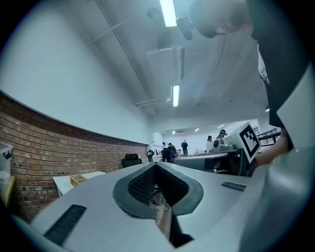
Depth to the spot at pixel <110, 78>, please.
Measured from the camera, the spot at pixel <110, 78> is 136.8 centimetres away.
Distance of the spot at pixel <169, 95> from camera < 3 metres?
Yes.
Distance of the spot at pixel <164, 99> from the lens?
From the viewpoint of this photo, the spot at pixel <164, 99> is 253.9 centimetres away.
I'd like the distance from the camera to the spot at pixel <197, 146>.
In camera coordinates, the spot at pixel <197, 146> has a depth of 477.1 centimetres.
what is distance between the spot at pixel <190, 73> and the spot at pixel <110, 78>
In the real scene, the spot at pixel <190, 73> and the spot at pixel <110, 78> are separated by 221.8 centimetres, point to point.
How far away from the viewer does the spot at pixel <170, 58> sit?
The camera is separated from the spot at pixel <170, 58> by 135.8 centimetres.
